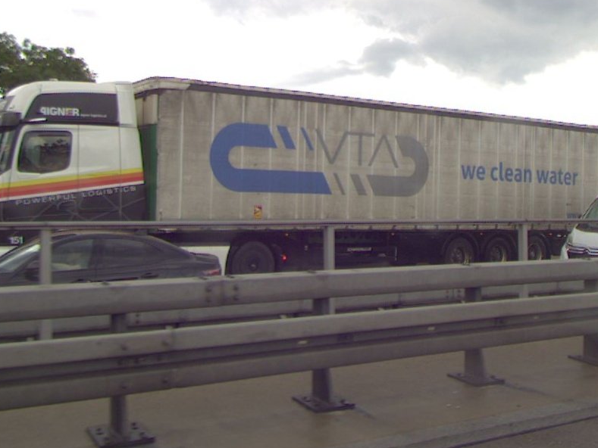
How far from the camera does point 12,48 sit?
4801cm

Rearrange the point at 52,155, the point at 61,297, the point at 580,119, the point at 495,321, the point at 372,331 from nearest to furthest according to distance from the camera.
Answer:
1. the point at 61,297
2. the point at 372,331
3. the point at 495,321
4. the point at 52,155
5. the point at 580,119

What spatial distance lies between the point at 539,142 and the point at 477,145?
2232 mm

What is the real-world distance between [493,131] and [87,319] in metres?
16.2

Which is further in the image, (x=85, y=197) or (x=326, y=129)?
(x=326, y=129)

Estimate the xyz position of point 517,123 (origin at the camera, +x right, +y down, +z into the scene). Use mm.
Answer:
(5671, -2518, 19213)

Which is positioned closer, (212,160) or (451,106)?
(212,160)

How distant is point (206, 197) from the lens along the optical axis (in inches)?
582

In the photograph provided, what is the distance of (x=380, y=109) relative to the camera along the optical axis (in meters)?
16.9

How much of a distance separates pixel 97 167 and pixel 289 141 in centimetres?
406

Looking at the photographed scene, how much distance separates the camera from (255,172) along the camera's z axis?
50.3ft

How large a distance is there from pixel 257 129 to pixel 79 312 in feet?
37.9

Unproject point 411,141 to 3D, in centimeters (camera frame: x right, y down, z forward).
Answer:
(262, -188, 1729)

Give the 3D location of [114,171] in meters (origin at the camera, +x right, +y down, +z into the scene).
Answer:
(-3.41, -0.95, 13.81)

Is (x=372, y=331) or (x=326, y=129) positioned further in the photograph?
(x=326, y=129)

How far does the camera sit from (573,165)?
20.4 m

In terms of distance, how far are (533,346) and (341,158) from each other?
10507 mm

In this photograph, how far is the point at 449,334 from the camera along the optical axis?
5.06 meters

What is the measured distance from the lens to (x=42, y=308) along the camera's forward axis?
3.89 m

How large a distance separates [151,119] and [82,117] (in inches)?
56.4

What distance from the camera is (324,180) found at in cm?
1617

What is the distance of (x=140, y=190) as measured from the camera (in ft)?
46.0

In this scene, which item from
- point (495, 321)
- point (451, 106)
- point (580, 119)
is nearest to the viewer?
point (495, 321)
